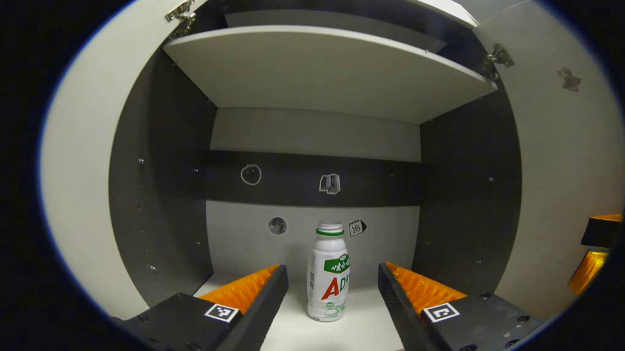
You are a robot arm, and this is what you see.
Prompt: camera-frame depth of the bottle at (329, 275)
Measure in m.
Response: 0.236

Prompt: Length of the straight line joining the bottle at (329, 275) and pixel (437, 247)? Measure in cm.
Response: 26.3

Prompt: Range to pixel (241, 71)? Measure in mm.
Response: 247

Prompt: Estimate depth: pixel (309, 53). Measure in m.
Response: 0.207

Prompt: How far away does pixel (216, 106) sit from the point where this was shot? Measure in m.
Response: 0.374

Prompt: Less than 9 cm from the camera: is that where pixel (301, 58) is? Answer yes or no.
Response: No.

